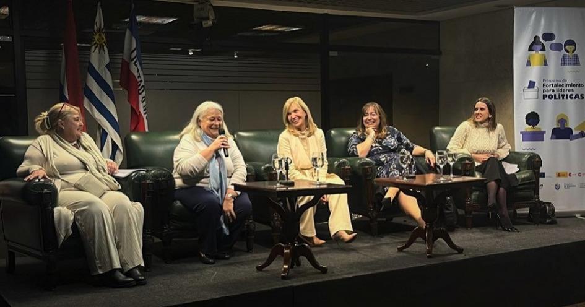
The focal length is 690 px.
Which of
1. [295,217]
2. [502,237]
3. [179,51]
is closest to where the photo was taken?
[295,217]

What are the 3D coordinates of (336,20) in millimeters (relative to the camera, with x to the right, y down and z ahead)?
(480, -1458, 7492)

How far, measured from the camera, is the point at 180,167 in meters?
4.68

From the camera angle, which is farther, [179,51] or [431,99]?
[431,99]

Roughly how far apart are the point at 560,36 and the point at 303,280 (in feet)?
12.5

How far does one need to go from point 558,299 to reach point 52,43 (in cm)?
454

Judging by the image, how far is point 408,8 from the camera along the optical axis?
7.31 meters

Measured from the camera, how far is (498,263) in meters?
4.66

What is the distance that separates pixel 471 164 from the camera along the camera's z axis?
5.68 meters

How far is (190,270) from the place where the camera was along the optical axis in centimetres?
436

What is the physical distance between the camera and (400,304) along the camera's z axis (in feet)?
13.9

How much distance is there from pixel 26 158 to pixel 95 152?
43 cm

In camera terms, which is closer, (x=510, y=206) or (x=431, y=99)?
(x=510, y=206)

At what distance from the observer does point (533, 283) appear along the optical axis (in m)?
4.80

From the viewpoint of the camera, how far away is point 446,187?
15.0 ft

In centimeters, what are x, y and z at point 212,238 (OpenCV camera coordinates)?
(-53, 57, 456)

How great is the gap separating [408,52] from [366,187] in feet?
10.2

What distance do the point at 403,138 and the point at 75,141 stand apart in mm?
2819

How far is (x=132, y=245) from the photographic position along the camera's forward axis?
400 cm

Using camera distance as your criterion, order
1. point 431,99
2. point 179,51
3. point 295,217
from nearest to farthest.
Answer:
point 295,217 → point 179,51 → point 431,99

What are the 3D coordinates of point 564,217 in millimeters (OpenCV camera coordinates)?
(2508, 591, 6324)

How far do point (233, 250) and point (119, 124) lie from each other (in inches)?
75.1

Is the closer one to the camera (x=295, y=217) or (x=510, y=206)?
(x=295, y=217)
